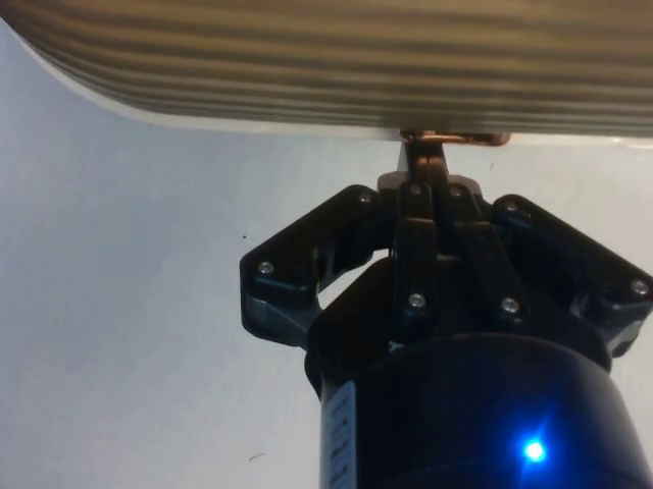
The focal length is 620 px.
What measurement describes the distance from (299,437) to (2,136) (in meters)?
0.322

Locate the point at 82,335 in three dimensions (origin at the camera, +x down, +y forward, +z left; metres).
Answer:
(0.060, 0.470, 0.185)

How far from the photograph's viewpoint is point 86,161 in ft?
1.331

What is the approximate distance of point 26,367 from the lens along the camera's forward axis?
482 millimetres

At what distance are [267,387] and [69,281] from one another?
6.72 inches

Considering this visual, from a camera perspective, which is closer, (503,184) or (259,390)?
(503,184)

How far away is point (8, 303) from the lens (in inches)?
17.87

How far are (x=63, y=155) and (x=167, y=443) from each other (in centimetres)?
25.8

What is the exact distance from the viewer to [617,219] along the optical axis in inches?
17.10

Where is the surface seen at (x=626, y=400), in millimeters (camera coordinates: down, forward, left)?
(121, 519, -247)

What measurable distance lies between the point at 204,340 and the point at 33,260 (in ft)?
0.437

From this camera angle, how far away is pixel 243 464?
54.2cm

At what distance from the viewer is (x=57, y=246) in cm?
43.3

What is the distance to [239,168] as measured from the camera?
41.0 cm

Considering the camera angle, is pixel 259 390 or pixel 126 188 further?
pixel 259 390

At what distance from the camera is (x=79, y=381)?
49.1 cm

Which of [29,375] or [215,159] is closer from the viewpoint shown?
[215,159]

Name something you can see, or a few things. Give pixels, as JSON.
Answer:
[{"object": "small copper handle", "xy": [449, 138]}]
